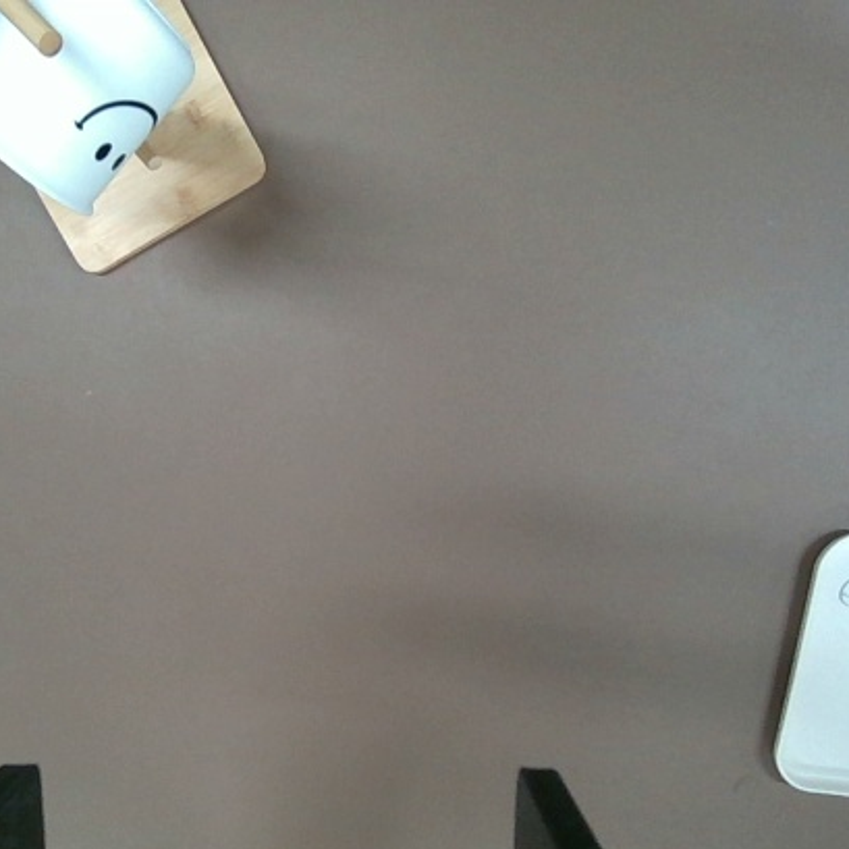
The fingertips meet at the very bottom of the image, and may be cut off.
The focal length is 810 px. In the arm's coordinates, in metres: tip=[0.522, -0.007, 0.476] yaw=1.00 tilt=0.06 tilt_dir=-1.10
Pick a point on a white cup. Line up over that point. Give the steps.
White cup: pixel (67, 115)
Where the gripper would land: (335, 502)
Gap right in the picture ≈ -0.101 m
Gap up in the picture ≈ 0.202 m
Picture right, in the arm's axes = (cos(yaw), sin(yaw)) = (cos(1.00), sin(1.00)) = (0.540, 0.841)
Picture up, in the arm's axes = (-sin(yaw), cos(yaw)) = (-0.841, 0.540)
Move = gap right * picture right + gap up * picture up = -0.101 * (0.540, 0.841) + 0.202 * (-0.841, 0.540) = (-0.224, 0.024) m
Target = tip + move = (0.522, -0.007) + (-0.224, 0.024) = (0.298, 0.017) m
Distance to move = sqrt((-0.224)^2 + 0.024^2) = 0.225 m
Lined up before the move (within 0.02 m)? 0.225 >= 0.02, so no
